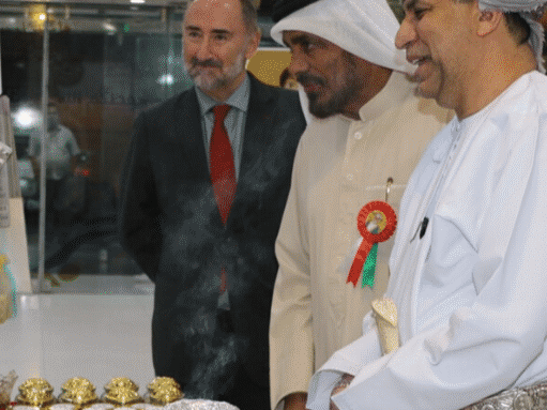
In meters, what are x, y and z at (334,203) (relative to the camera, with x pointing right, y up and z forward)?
(0.15, 0.00, 2.66)

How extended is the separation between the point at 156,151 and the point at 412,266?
145 cm

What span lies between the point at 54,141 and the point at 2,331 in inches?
109

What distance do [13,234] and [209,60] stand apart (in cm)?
82

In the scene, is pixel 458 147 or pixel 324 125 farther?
pixel 324 125

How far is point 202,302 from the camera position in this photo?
3022 millimetres

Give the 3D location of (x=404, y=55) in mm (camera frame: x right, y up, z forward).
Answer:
(326, 378, 2636)

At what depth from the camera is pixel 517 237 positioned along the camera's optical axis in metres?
1.72

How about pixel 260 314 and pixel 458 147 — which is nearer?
pixel 458 147

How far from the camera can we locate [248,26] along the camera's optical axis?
3.19 meters

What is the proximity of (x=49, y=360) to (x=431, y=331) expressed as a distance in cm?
530

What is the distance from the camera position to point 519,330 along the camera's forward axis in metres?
1.66

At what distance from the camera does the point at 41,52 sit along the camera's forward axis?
983cm

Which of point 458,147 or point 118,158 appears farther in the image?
point 118,158

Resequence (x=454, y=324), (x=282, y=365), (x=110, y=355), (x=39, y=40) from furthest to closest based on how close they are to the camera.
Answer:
(x=39, y=40)
(x=110, y=355)
(x=282, y=365)
(x=454, y=324)

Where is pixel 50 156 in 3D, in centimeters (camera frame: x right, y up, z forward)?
(-221, 48, 996)

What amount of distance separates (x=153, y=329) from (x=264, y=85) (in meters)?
0.84

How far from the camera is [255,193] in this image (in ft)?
10.1

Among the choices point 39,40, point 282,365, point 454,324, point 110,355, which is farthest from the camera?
point 39,40

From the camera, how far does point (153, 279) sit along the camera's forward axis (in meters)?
3.23

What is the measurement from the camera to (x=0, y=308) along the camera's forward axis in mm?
2483

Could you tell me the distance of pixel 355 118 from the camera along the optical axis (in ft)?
8.96

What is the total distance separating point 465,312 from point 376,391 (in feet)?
0.66
